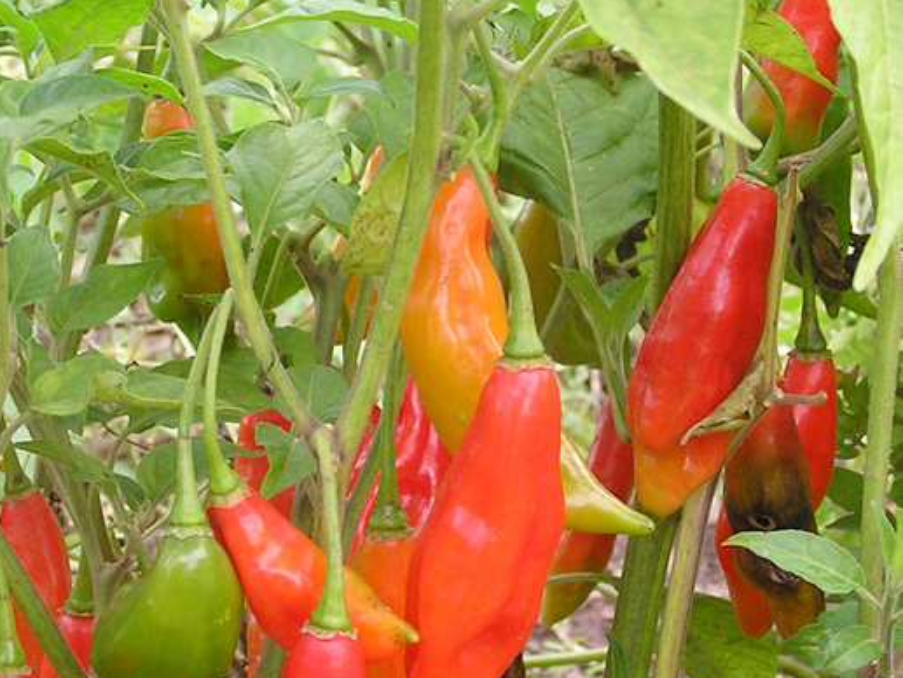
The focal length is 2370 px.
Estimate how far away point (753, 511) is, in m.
0.626
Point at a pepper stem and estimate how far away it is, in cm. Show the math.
Pixel: (516, 276)
Opposite edges: (474, 154), (531, 359)
Apparent size = sqrt((531 - 474)^2 + (359 - 154)^2) = 213 px
Actual size ≈ 4.6 cm
Distance = focal length * actual size / apparent size = 2370 * 4.6 / 213 = 51.2 cm
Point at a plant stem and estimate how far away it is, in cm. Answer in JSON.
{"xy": [675, 626], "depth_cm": 61.0}
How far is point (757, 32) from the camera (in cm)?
54.3
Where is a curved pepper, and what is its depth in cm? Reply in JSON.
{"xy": [484, 568], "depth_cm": 52.3}
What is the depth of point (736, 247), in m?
0.575
